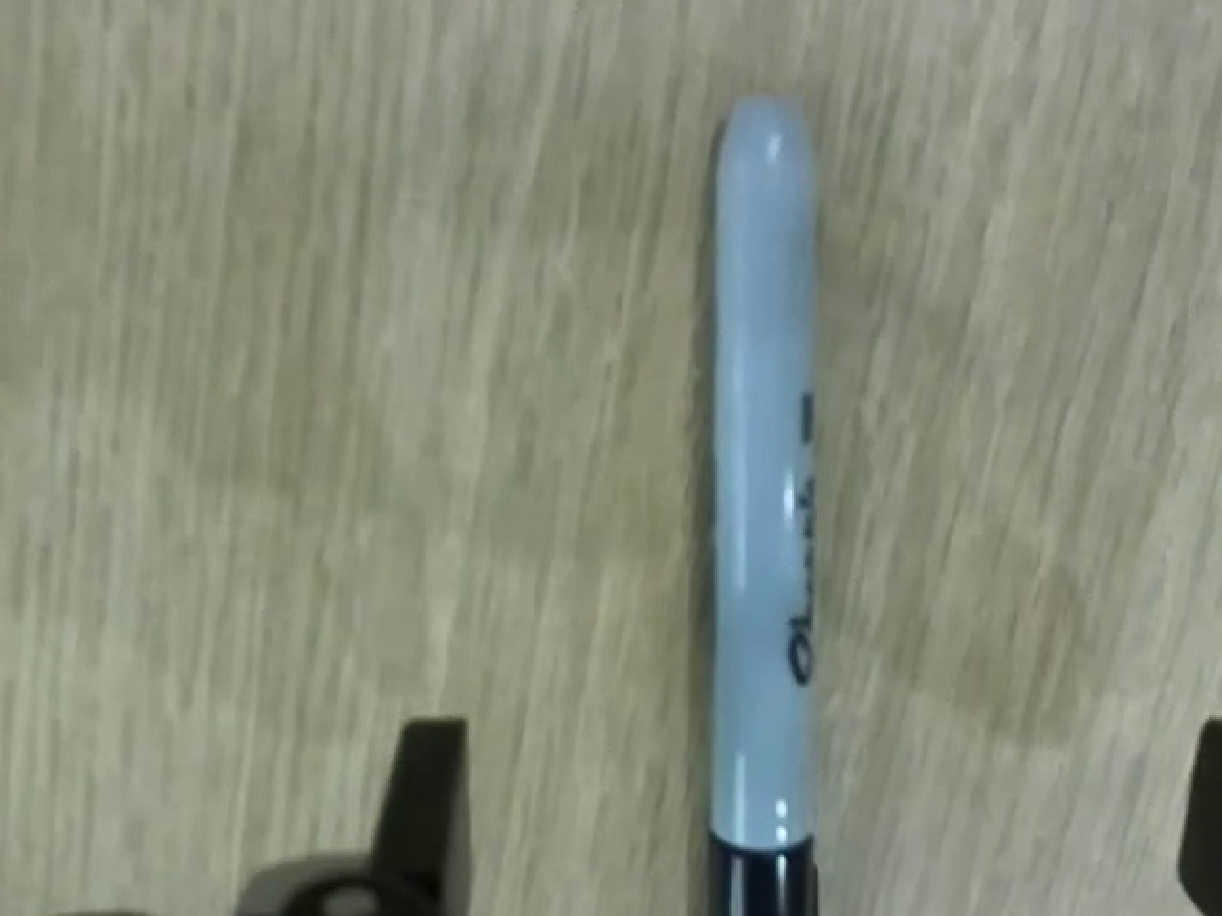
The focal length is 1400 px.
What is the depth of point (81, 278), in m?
0.158
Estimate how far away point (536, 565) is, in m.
0.169
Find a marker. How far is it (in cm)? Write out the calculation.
Location: (767, 165)
Edge pixels: (716, 594), (812, 594)
Size in the image = 812 - 716 = 96 px
Physical size ~ 1.1 cm
Depth = focal length * physical size / size in the image = 1400 * 1.1 / 96 = 16.0 cm
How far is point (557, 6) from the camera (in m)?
0.151
